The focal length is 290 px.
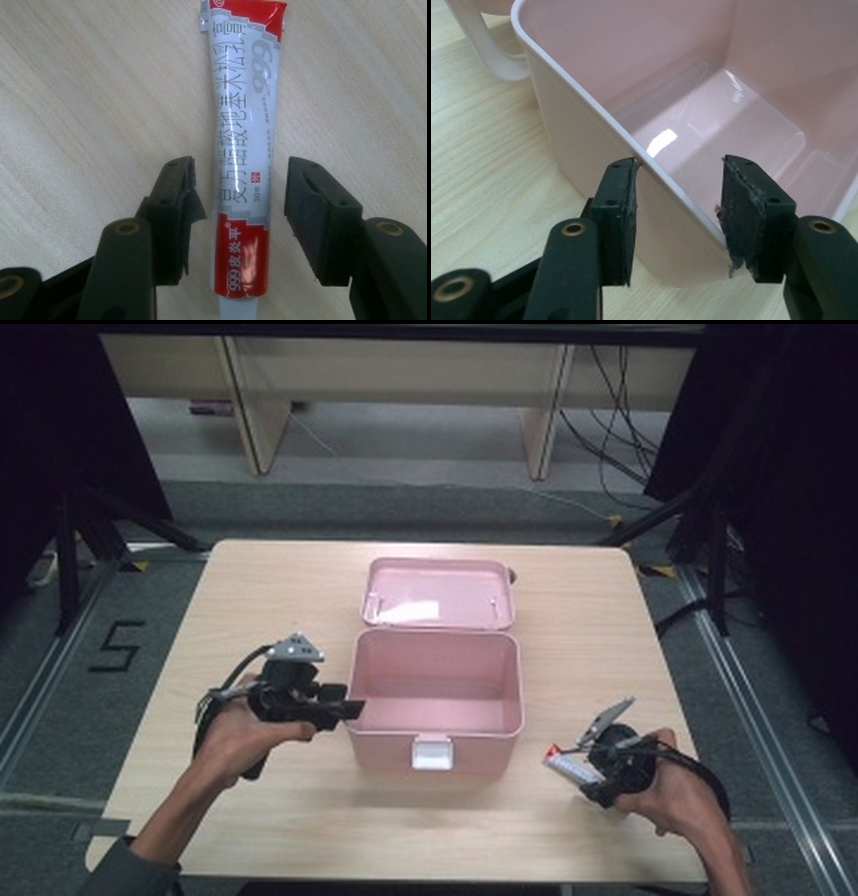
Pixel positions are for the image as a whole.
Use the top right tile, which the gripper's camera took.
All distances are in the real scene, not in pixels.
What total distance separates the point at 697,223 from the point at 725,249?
12mm

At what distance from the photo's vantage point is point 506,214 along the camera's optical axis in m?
0.21

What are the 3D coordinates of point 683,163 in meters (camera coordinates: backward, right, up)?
(-0.246, 0.034, -0.003)

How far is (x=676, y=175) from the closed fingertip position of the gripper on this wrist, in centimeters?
12.7

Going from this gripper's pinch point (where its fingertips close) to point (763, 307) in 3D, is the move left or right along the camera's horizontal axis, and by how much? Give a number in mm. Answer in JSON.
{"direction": "right", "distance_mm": 71}

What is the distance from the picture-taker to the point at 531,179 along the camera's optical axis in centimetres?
22.4

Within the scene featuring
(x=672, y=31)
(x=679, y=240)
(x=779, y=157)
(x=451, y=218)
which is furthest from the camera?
(x=779, y=157)

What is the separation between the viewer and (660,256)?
6.62 inches

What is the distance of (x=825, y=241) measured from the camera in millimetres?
62

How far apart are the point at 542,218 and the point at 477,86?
0.448ft

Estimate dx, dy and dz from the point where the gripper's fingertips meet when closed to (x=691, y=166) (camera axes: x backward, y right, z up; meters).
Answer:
(-0.133, 0.026, 0.002)

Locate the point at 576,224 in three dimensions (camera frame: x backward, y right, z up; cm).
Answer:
(-7.1, -1.6, -1.6)

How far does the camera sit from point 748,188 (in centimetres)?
7.9

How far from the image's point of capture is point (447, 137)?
23.0 cm

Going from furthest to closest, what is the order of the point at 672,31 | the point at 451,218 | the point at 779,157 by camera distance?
the point at 779,157 → the point at 672,31 → the point at 451,218

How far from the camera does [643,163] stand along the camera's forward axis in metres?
0.10

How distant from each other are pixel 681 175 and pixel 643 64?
0.10 metres

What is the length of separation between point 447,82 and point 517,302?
0.26 m

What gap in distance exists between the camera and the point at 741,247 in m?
0.08

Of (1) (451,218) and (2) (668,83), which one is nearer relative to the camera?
(1) (451,218)

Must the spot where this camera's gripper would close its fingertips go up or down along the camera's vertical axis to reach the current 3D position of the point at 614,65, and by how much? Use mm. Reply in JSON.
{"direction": "up", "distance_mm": 80}

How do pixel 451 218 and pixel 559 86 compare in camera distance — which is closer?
pixel 559 86

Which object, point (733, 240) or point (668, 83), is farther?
point (668, 83)

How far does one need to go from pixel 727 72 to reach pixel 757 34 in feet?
0.18

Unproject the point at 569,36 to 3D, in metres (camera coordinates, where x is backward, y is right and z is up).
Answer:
(-0.182, -0.047, 0.077)

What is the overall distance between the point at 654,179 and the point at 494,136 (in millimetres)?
187

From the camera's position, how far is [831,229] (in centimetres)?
6.6
